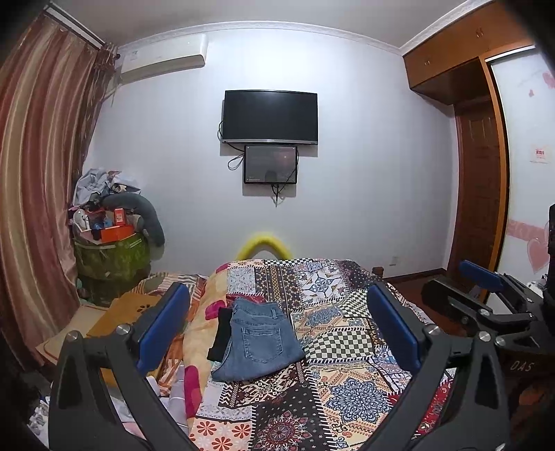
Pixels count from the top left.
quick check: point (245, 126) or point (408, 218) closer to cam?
Point (245, 126) sits closer.
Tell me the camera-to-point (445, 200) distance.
About 1.83 m from the camera.
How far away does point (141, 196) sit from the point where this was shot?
1.41 m from the camera.
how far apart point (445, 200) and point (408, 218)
The distance is about 0.62 m.
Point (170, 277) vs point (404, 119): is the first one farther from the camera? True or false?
False.
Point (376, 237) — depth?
It's roughly 1.82 m from the lens.
